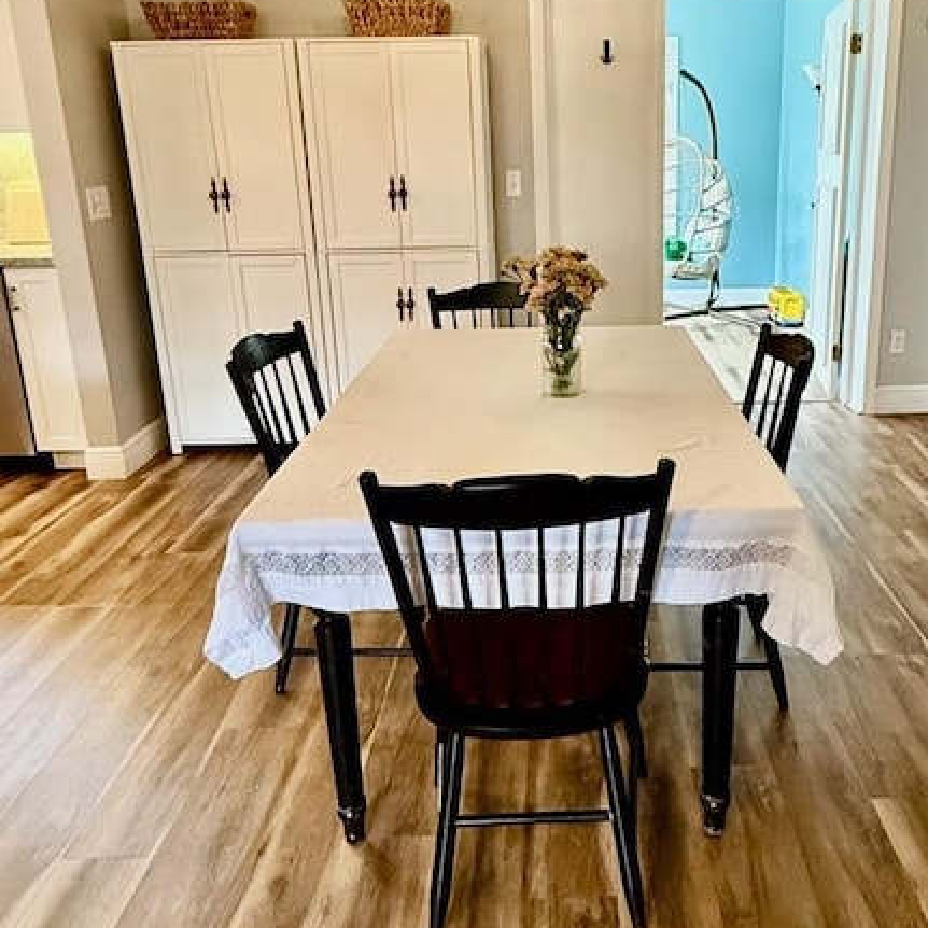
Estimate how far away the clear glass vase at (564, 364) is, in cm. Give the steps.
Endpoints: (572, 338), (571, 396)
Physical size: about 14.7 cm
Size in the image = sqrt((572 - 571)^2 + (396 - 338)^2) = 58 px
Focal length: about 910 px
Depth = focal length * physical size / size in the image = 910 * 14.7 / 58 = 230.6 cm
